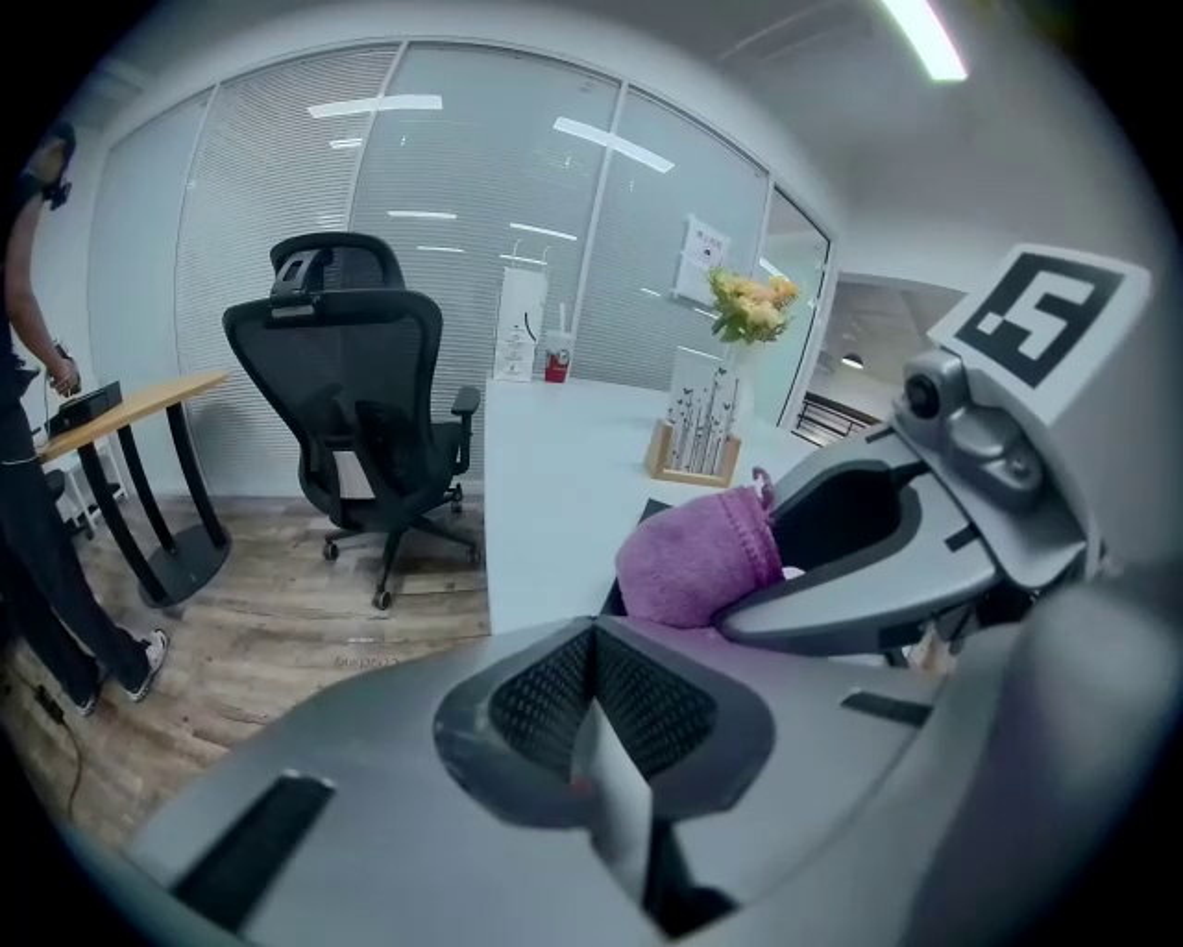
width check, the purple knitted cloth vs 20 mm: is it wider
Yes

